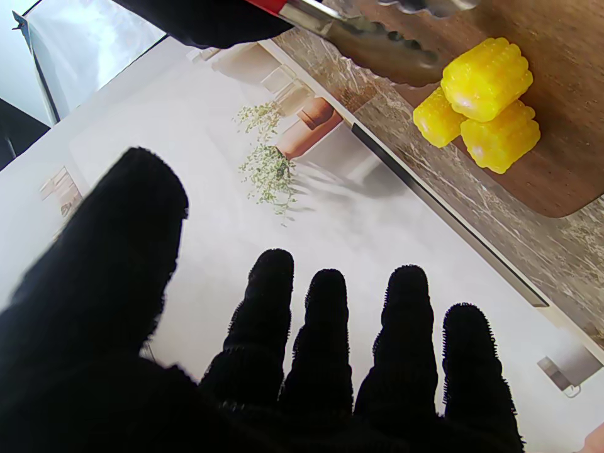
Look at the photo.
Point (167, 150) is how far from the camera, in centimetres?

~93.4cm

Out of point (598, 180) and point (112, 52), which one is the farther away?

point (112, 52)

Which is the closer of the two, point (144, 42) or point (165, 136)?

point (165, 136)

